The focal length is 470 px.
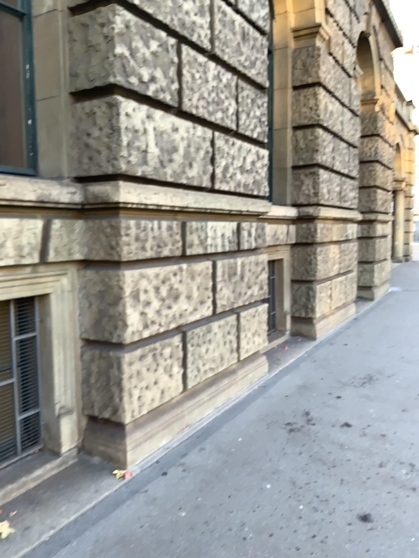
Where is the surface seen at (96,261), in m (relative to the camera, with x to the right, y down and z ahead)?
(-0.70, -0.07, 2.89)

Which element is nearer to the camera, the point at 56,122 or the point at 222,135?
the point at 56,122

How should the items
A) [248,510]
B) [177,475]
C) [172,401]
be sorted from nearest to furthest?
[248,510] < [177,475] < [172,401]

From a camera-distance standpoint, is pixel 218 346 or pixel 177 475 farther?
pixel 218 346

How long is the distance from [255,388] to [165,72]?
280 cm

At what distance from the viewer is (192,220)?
138 inches

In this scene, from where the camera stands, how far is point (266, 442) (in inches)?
129

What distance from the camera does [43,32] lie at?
289 centimetres

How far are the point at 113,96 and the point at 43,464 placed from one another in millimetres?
2205

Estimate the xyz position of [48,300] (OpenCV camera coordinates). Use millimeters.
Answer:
(-974, 170, 2836)

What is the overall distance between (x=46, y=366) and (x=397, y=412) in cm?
277

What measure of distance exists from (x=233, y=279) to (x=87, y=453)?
73.6 inches

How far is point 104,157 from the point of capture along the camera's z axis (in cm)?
283

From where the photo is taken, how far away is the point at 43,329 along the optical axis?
2.85 metres

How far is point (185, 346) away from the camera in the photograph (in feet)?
11.4

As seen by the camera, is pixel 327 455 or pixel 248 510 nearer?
pixel 248 510

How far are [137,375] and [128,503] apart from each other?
75cm

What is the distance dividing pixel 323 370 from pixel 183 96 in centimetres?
309

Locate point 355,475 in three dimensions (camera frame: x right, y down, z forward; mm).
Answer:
(902, 1242, 2867)

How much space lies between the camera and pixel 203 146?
356 centimetres

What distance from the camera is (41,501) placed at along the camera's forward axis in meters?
2.52

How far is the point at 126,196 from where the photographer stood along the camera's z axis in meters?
2.86

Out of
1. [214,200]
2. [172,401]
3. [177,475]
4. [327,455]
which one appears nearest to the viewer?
[177,475]
